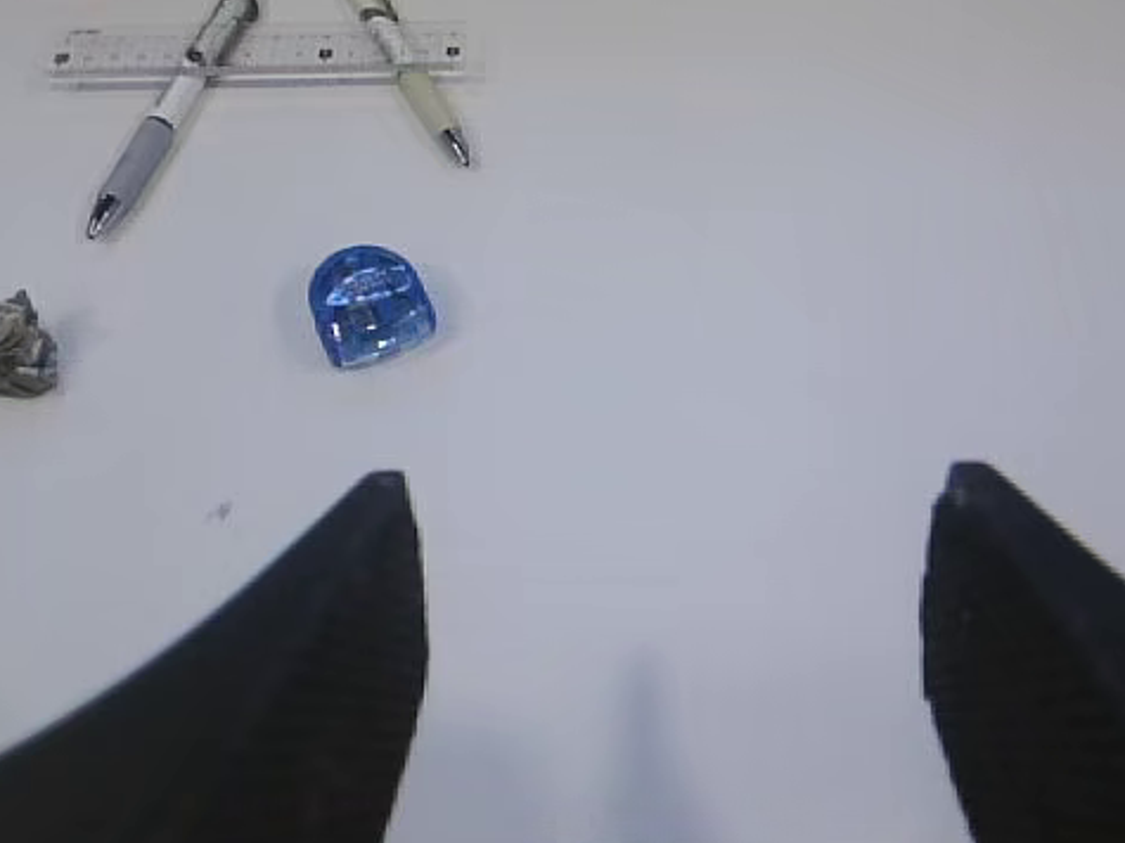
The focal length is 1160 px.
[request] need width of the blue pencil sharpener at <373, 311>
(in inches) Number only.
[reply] 1.4
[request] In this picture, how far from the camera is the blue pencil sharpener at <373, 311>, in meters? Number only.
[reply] 0.380
